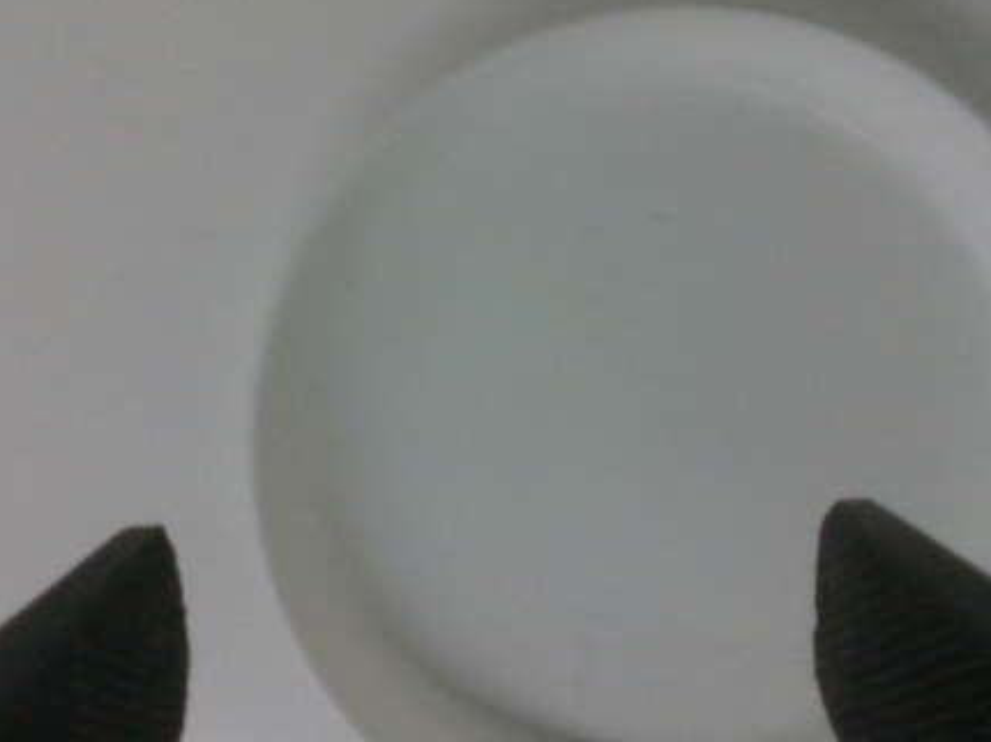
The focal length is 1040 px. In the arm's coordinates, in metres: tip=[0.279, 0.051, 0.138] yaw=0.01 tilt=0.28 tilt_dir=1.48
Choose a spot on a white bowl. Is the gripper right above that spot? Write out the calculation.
White bowl: pixel (683, 374)
Spot straight below the gripper: (485, 405)
Offset right in the picture ≈ 0.044 m
Offset up in the picture ≈ 0.006 m
Picture right, in the arm's axes = (cos(yaw), sin(yaw)) = (cos(0.01), sin(0.01)) = (1.000, 0.010)
Picture up, in the arm's axes = (-sin(yaw), cos(yaw)) = (-0.010, 1.000)
Move = offset right · picture right + offset up · picture up = 0.044 · (1.000, 0.010) + 0.006 · (-0.010, 1.000) = (0.044, 0.006) m
Goal = tip + move = (0.279, 0.051) + (0.044, 0.006) = (0.323, 0.057) m
Length of the move = √(0.044² + 0.006²) = 0.044 m
Lined up (within 0.02 m)? 0.044 ≥ 0.02, so no
